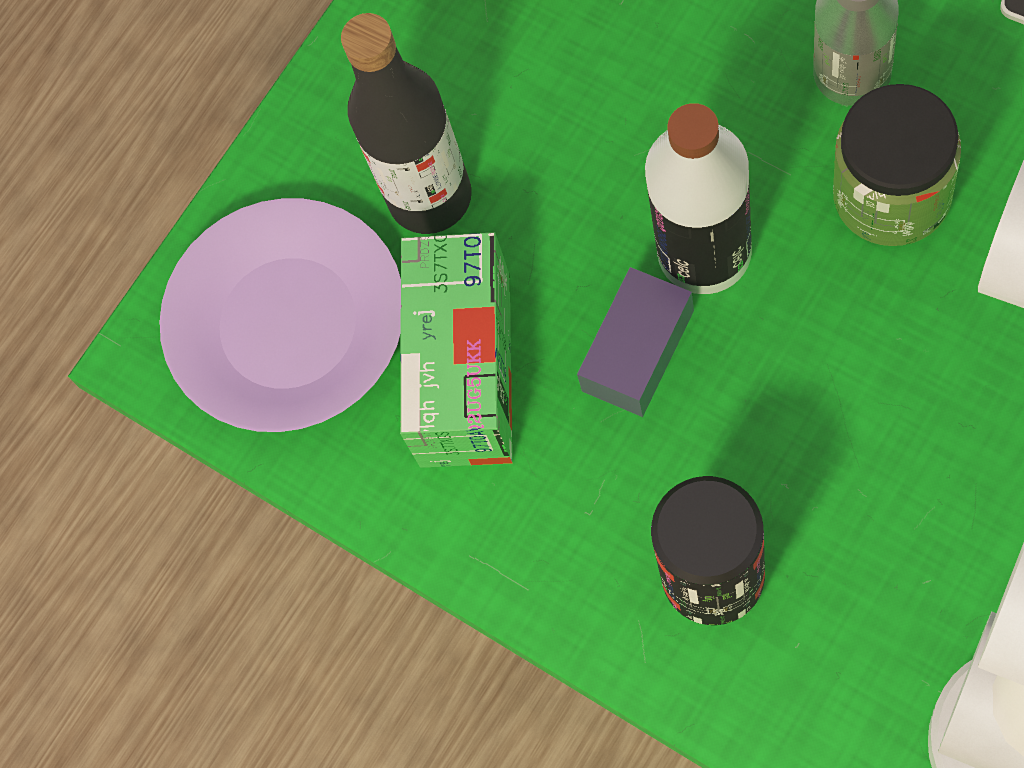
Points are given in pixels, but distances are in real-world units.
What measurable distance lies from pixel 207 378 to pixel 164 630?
748 mm

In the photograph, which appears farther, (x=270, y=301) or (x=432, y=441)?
(x=270, y=301)

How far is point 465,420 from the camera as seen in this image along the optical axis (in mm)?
1292

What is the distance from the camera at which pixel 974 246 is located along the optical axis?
1.370m

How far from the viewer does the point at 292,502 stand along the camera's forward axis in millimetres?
1372

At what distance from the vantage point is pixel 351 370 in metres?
1.385

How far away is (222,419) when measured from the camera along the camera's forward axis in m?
1.372

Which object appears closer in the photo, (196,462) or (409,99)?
(409,99)

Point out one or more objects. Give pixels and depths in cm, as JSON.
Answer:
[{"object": "jar", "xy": [896, 165], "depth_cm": 129.3}, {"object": "bottle", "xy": [700, 201], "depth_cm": 124.9}]

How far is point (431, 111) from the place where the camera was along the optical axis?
1.288 m

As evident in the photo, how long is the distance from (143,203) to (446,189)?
94.0cm

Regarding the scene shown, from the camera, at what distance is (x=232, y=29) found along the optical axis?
7.527 ft

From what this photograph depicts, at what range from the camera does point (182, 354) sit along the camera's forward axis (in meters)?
1.396

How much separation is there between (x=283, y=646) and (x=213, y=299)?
2.358 feet

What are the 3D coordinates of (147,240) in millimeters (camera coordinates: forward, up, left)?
(2224, 155, 394)

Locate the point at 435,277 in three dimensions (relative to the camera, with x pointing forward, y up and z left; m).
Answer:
(1.326, 0.069, 0.049)

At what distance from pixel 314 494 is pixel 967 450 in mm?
429

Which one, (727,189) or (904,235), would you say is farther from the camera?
(904,235)
